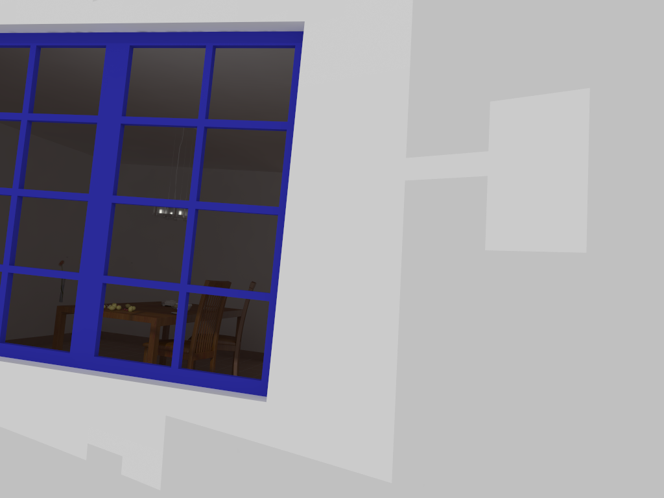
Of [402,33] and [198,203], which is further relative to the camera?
[198,203]

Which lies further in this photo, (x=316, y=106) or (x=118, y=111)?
(x=118, y=111)

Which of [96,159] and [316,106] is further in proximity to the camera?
[96,159]

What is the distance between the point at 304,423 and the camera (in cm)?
207

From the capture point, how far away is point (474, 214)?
1983mm

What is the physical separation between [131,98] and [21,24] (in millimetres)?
2337

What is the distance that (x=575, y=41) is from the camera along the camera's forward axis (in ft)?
6.39

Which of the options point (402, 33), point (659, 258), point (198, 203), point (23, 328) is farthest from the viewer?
point (23, 328)

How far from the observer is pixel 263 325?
7.59 m

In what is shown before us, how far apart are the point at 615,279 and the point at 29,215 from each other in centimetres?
668

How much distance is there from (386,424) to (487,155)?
1.00m

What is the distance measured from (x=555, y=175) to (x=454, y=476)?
1069mm

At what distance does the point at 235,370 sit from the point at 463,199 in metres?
3.90

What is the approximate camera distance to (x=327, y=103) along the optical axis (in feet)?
6.99

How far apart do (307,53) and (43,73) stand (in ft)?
10.0

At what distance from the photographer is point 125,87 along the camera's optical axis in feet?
7.99

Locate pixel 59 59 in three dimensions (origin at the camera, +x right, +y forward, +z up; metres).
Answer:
(-1.88, 3.97, 1.31)

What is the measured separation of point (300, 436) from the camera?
2.07 meters

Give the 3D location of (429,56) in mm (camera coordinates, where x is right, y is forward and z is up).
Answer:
(349, 2055, 687)

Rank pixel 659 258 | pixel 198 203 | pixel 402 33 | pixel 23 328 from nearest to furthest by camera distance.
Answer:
pixel 659 258 → pixel 402 33 → pixel 198 203 → pixel 23 328

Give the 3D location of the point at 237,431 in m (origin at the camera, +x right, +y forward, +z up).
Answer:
(-0.35, 2.13, -0.68)

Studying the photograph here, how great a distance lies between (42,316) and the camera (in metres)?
7.13

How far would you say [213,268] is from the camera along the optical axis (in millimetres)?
7805
